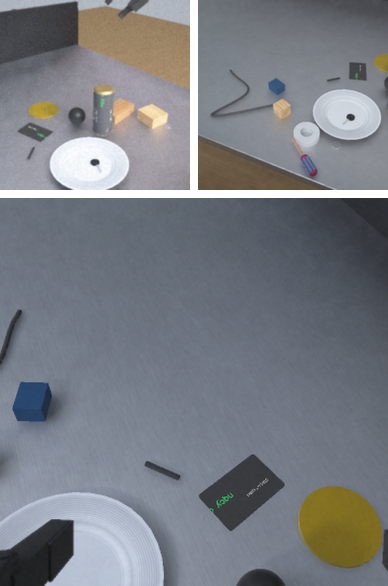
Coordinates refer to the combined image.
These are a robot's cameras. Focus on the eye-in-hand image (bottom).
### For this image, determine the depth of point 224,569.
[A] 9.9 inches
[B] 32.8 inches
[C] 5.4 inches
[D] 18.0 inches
D

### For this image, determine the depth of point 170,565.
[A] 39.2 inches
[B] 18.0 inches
B

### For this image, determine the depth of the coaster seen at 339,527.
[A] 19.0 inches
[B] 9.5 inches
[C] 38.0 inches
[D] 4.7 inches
A

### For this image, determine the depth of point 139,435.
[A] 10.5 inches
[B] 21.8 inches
B

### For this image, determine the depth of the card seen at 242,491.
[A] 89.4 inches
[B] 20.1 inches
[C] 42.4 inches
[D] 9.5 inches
B

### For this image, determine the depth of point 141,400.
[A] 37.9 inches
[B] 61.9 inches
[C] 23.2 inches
C

